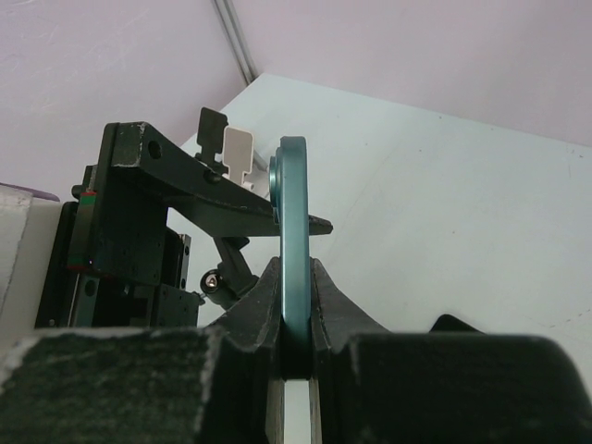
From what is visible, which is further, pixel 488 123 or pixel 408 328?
pixel 488 123

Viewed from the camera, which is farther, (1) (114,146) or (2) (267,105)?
(2) (267,105)

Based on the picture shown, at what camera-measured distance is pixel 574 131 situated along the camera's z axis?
1.779 ft

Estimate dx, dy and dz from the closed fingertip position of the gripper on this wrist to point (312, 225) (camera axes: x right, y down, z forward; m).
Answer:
(0.008, -0.016, 0.060)

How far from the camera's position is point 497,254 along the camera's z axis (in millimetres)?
477

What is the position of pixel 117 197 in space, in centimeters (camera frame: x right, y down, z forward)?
(-7.5, -1.1, 14.8)

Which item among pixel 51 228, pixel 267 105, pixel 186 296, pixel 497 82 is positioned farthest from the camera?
pixel 267 105

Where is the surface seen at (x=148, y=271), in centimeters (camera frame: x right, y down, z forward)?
(-7.1, 2.2, 16.8)

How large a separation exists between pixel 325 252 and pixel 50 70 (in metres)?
0.55

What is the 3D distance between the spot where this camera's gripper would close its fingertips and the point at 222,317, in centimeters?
6.5

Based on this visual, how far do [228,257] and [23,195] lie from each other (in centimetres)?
22.7

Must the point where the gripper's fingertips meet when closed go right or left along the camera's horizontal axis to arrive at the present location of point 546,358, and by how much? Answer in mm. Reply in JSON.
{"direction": "right", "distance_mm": 24}

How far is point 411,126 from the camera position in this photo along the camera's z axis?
660 millimetres

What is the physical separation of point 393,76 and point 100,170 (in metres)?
0.64

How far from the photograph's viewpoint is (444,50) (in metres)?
0.57

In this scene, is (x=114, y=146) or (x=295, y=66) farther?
(x=295, y=66)

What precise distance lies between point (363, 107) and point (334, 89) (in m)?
0.10

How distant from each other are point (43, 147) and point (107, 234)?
2.115 ft

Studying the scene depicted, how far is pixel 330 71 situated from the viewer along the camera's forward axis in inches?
29.84

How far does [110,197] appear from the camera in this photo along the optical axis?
0.14 m

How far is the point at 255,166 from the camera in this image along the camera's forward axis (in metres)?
0.68

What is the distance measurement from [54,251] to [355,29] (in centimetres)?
65.4

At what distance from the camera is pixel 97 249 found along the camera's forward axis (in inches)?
5.34

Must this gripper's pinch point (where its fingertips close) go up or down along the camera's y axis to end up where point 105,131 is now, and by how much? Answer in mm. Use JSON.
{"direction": "up", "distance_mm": 55}

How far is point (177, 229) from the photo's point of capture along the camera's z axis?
0.65 meters

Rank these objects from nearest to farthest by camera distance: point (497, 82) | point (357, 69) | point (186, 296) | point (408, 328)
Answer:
point (186, 296), point (408, 328), point (497, 82), point (357, 69)

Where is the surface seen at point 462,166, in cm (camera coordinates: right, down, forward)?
(26.0, -9.2, 57.8)
